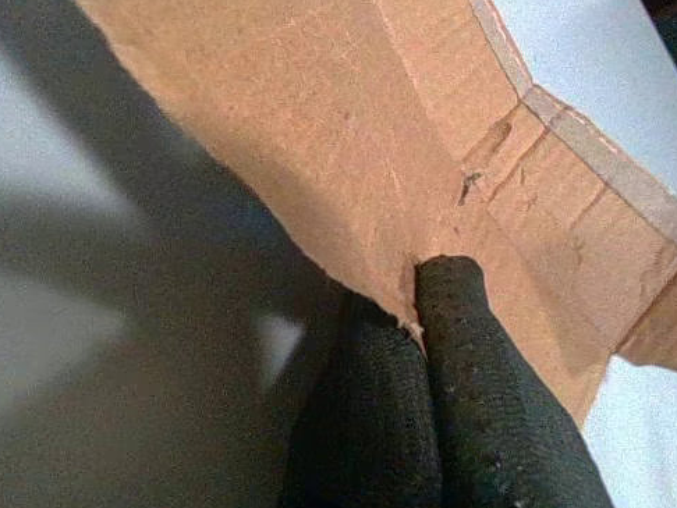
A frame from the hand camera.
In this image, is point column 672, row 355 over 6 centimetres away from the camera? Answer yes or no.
yes
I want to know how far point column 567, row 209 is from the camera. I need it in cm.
15.8
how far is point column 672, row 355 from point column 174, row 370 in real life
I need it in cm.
13.5
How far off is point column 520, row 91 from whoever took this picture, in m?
0.175
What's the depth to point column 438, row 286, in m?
0.078
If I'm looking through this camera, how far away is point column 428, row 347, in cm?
7.0
